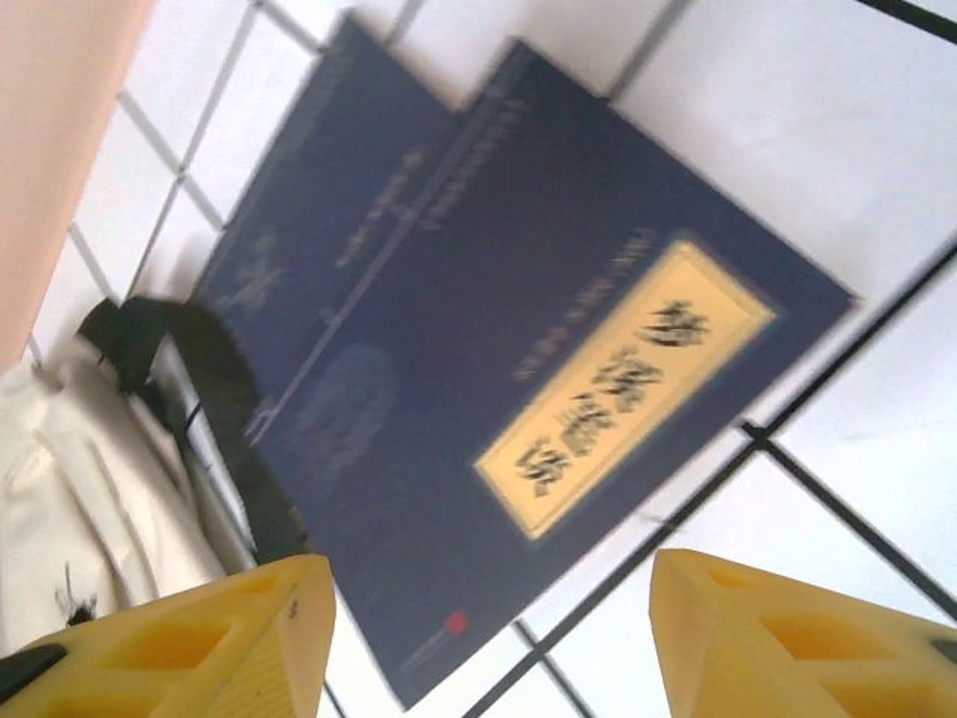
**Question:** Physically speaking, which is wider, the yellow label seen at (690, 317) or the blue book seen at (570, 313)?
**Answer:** blue book

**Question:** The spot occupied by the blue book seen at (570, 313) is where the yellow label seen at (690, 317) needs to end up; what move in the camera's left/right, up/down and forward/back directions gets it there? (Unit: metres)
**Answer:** 0.03 to the left, 0.00 up and 0.02 forward

